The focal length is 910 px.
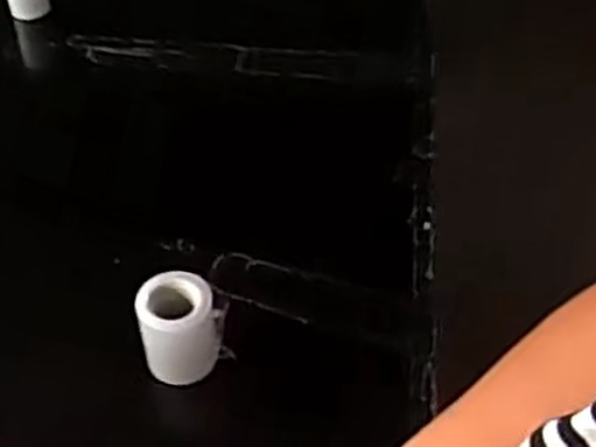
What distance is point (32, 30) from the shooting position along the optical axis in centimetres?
97.4

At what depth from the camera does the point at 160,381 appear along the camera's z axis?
2.090 feet

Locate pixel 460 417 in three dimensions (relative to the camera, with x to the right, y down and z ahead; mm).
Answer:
(82, 98, 468)

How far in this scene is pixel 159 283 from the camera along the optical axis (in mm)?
619

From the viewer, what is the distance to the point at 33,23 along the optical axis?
0.976 metres

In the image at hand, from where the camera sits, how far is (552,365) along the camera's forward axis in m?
0.461

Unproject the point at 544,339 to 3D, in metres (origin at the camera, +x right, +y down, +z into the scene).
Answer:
(0.126, 0.059, 0.474)

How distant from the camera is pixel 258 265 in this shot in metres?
0.714

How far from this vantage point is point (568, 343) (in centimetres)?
46.5

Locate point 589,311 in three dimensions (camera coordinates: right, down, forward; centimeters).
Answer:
(14.9, 4.4, 47.2)

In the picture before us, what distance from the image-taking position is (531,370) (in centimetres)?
46.5

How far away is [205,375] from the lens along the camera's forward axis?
0.636m
